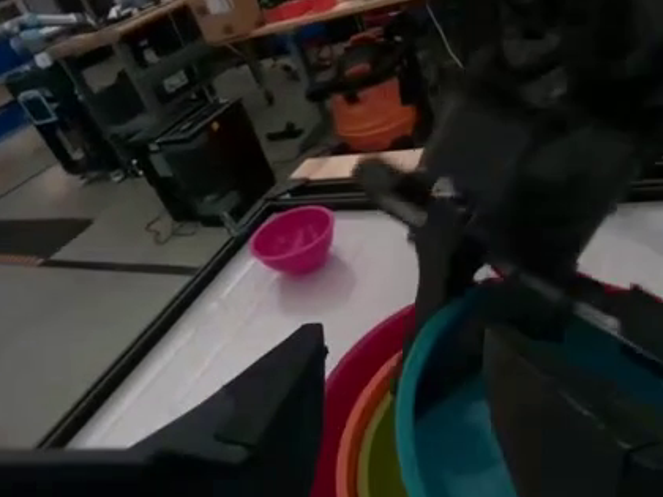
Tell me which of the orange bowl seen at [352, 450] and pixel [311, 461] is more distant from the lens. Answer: orange bowl seen at [352, 450]
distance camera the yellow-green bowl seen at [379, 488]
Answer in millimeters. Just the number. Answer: 301
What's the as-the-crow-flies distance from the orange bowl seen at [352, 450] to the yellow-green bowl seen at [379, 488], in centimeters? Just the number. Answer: 2.9
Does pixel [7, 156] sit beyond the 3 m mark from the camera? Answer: yep
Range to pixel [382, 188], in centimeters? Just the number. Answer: 25.7
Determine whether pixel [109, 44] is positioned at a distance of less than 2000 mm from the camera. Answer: nope
